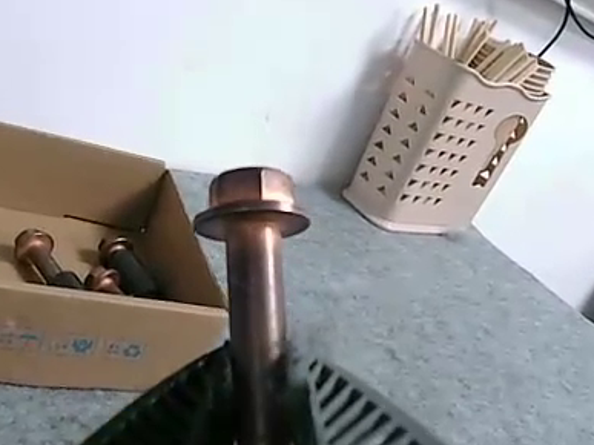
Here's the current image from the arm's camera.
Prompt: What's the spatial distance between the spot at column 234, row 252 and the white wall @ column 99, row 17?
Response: 15.3 in

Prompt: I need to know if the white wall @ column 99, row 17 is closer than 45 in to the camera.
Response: yes

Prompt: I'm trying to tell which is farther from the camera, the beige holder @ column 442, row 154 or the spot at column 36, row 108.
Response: the beige holder @ column 442, row 154

